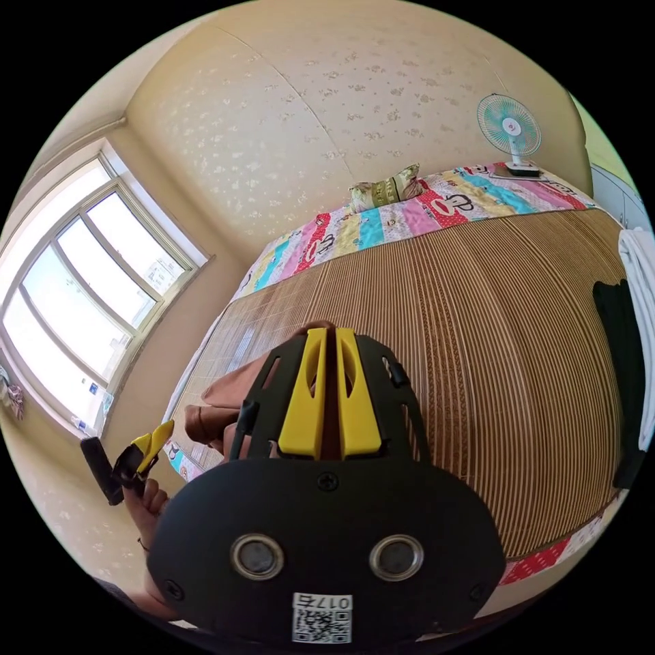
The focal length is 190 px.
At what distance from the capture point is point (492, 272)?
1.223ft

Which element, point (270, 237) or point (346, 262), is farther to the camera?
point (270, 237)

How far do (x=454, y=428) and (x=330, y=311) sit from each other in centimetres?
47.2

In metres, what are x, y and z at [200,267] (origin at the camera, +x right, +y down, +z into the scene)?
(-1.290, -0.693, 1.609)

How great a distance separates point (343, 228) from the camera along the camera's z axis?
102.3cm

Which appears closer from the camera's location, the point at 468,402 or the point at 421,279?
the point at 468,402

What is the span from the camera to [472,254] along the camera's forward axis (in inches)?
17.20

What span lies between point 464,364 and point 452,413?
99 millimetres

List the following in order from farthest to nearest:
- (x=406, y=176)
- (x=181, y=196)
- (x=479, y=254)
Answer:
(x=181, y=196) > (x=406, y=176) > (x=479, y=254)

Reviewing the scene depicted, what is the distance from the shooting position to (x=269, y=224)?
159.9 centimetres

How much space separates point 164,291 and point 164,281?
11.2 cm

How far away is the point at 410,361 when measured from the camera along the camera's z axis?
37.5 cm

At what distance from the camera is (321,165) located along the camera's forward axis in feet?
3.61

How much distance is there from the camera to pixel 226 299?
1790mm

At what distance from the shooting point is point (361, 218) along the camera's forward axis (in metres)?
1.02

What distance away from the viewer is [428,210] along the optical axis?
718 millimetres

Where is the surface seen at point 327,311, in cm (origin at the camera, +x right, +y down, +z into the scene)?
(0.2, -8.1, 61.7)

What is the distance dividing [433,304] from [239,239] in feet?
6.72

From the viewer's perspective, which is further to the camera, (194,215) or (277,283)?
(194,215)

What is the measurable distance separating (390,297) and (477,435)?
40.1 centimetres

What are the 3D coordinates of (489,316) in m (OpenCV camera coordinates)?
(0.351, -0.042, 0.322)

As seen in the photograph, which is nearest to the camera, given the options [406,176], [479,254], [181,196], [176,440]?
[479,254]

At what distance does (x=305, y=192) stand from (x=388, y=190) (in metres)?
0.73
